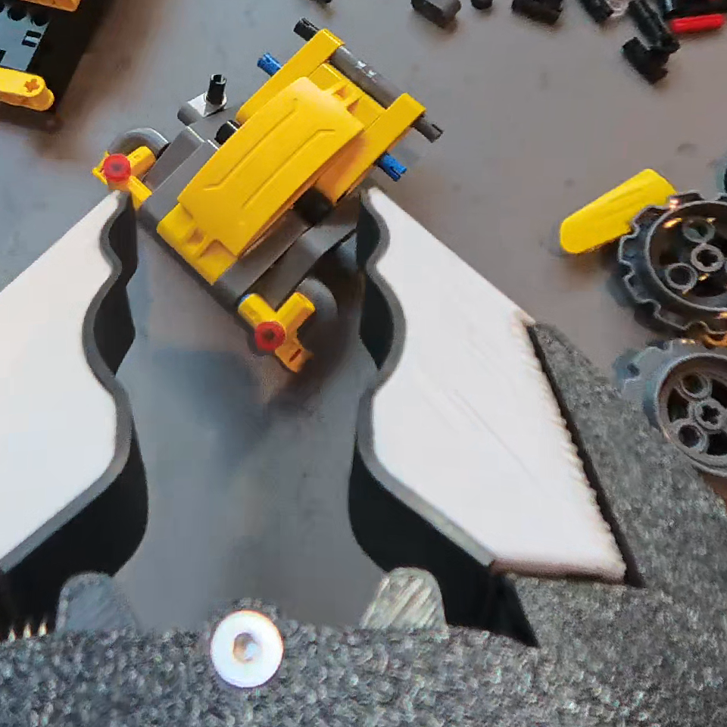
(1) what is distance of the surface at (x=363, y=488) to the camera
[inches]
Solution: 3.1 in.
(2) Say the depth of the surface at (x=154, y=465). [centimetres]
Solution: 16.8 cm.
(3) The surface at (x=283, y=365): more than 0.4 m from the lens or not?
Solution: No.
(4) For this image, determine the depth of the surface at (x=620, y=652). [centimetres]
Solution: 6.6 cm.
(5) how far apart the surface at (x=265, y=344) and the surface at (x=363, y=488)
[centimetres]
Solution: 8.8 cm.
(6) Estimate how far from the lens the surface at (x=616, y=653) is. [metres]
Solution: 0.066 m.
